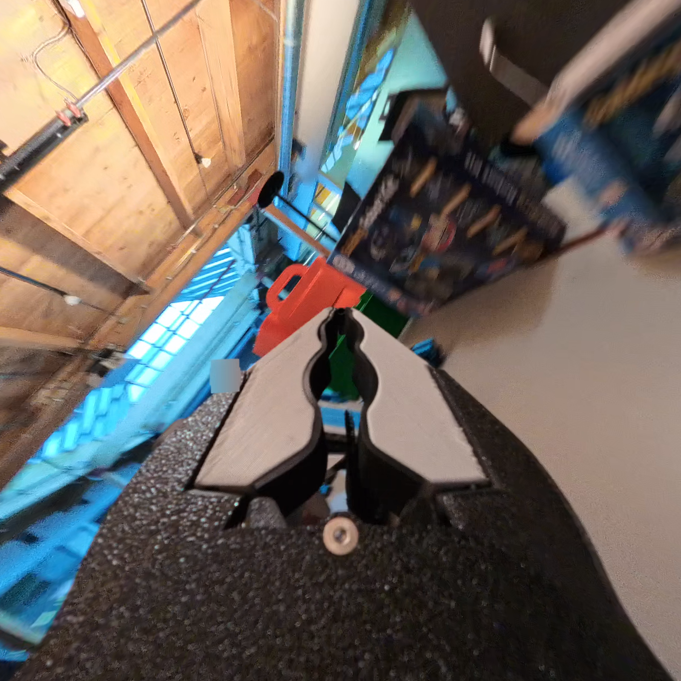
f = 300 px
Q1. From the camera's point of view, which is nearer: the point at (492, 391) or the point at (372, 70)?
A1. point at (492, 391)

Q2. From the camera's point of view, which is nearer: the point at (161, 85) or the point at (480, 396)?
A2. point at (480, 396)

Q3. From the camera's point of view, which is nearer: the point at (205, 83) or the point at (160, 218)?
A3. point at (205, 83)

